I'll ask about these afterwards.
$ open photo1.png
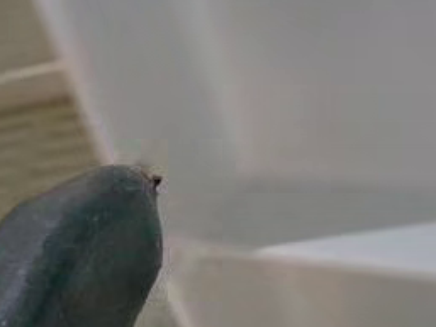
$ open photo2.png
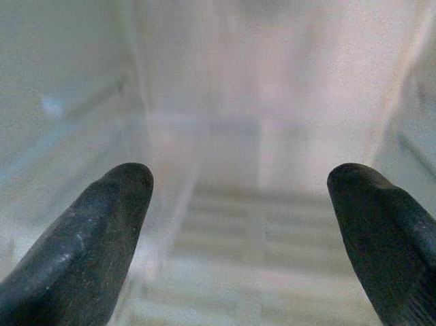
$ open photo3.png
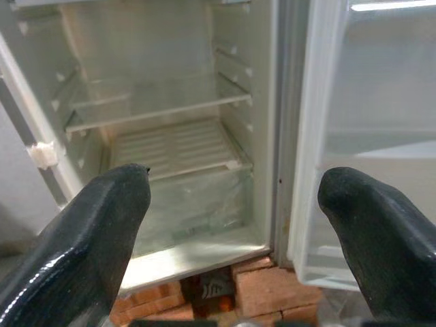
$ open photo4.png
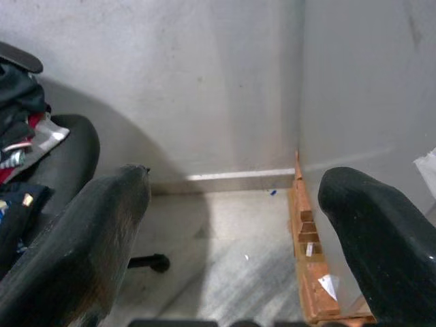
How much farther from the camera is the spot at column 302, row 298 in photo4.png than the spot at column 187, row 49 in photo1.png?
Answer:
387 millimeters.
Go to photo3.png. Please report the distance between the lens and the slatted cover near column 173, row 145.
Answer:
Approx. 739 millimeters.
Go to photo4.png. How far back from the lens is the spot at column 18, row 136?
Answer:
Approx. 503 millimeters.
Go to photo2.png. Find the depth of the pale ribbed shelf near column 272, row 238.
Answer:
Approx. 375 millimeters.
